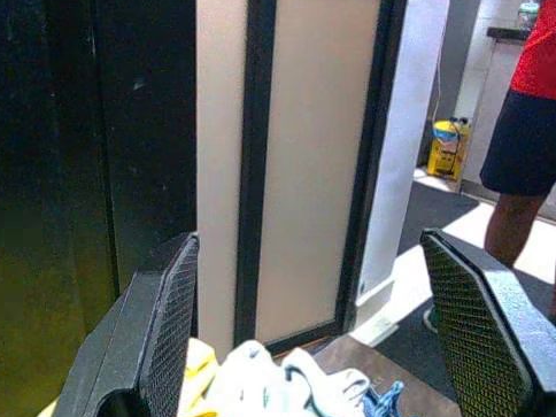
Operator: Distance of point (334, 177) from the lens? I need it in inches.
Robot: 42.2 inches
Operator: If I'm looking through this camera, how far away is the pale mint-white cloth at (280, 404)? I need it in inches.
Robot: 12.8 inches
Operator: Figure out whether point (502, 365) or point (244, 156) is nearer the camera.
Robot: Point (502, 365)
